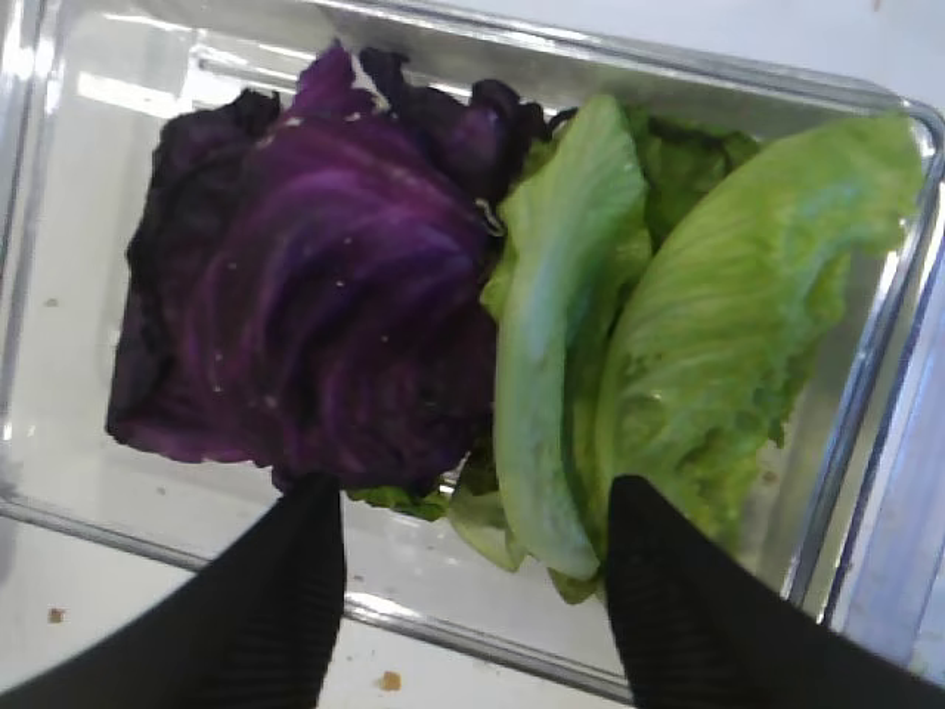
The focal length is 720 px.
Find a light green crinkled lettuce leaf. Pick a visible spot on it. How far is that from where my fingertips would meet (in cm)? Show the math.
Where the fingertips would meet: pixel (475, 531), depth ≈ 11.9 cm
Light green crinkled lettuce leaf: pixel (727, 316), depth ≈ 15.0 cm
Forward = object depth - fingertip depth = 15.0 - 11.9 = 3.1 cm
Right of the fingertips ≈ 5.2 cm
Down from the fingertips ≈ -3.6 cm
Distance = √(forward² + right² + down²) = √(3.1² + 5.2² + (-3.6)²) = 7.0 cm
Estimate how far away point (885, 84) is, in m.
0.19
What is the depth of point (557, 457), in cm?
16.5
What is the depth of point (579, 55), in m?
0.17
